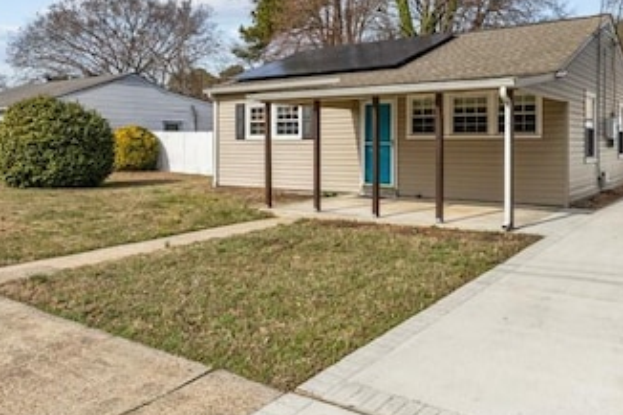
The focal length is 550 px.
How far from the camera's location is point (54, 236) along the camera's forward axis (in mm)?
8476

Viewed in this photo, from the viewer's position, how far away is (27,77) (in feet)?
124

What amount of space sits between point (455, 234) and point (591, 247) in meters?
1.85

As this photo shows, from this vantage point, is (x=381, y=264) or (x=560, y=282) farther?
(x=381, y=264)

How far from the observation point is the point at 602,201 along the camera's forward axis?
10.2 m

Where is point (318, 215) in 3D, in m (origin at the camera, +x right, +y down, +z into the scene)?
(0.18, 0.10, 9.70)

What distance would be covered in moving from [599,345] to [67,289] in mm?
4548

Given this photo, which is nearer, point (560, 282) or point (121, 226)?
point (560, 282)

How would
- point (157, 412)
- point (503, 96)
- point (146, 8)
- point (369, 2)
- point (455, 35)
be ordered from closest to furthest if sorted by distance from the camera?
point (157, 412)
point (503, 96)
point (455, 35)
point (369, 2)
point (146, 8)

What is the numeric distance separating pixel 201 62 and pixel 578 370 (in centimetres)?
3603

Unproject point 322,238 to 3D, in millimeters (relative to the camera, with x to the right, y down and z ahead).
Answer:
(194, 387, 7608)

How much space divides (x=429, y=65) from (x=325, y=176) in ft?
12.6

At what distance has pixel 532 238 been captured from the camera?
7062mm

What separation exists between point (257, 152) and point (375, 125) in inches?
223

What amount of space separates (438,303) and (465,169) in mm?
6330

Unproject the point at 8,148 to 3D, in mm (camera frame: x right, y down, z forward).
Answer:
(-7306, -1585, 15438)

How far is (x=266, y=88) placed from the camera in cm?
1258

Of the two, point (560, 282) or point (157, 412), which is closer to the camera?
point (157, 412)

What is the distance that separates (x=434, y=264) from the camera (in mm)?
5901

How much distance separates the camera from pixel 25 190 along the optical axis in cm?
1497

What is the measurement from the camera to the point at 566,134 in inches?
365

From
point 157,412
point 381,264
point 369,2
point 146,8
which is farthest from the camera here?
point 146,8

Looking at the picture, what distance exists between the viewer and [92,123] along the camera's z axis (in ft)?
51.4
